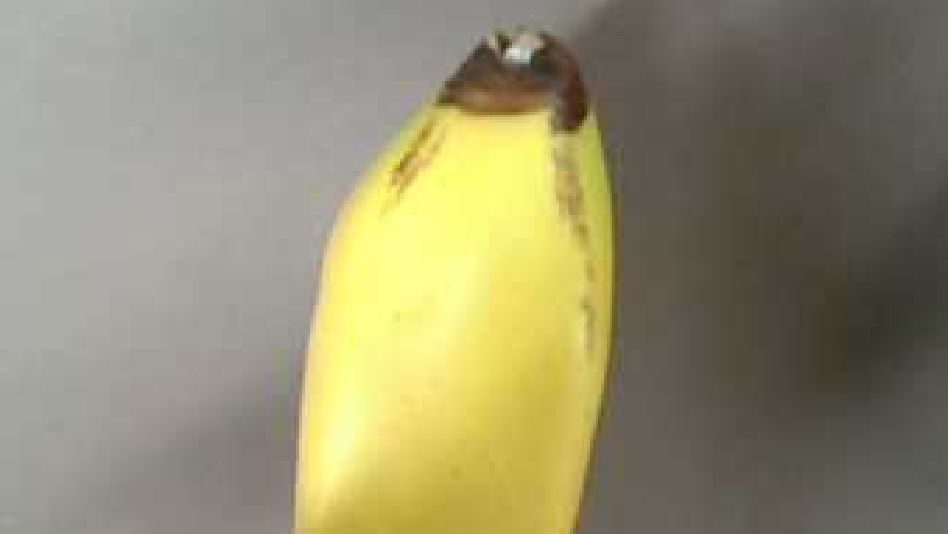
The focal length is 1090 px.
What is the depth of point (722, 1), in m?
0.18
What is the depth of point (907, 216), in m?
0.19
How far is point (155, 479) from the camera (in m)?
0.23
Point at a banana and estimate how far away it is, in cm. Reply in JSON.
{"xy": [454, 373], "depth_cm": 11.8}
